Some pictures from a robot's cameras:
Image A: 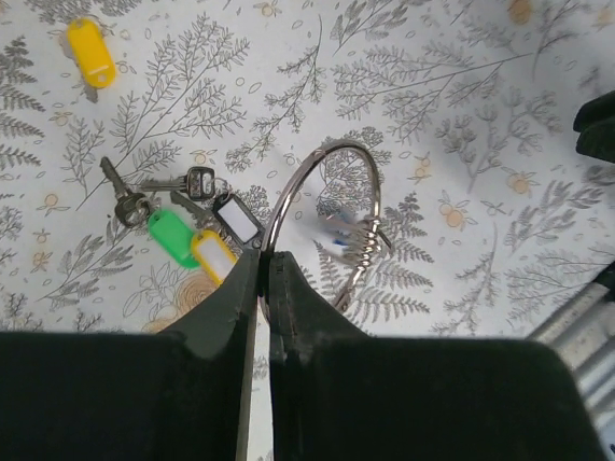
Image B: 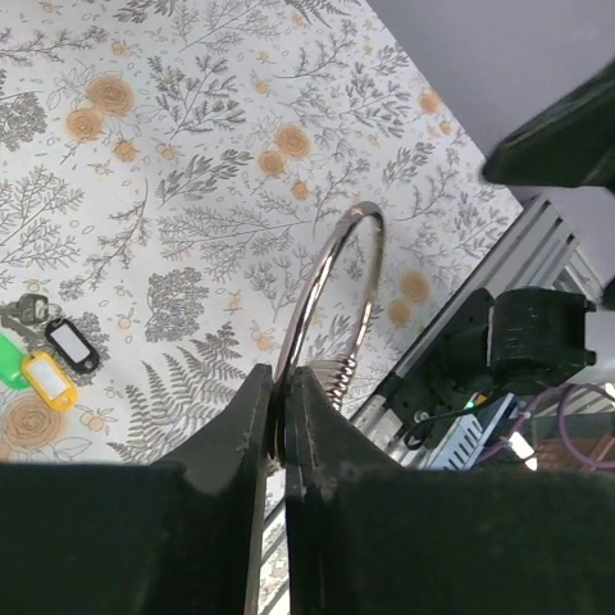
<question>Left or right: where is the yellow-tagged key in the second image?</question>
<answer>left</answer>
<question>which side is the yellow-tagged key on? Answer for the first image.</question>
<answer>left</answer>
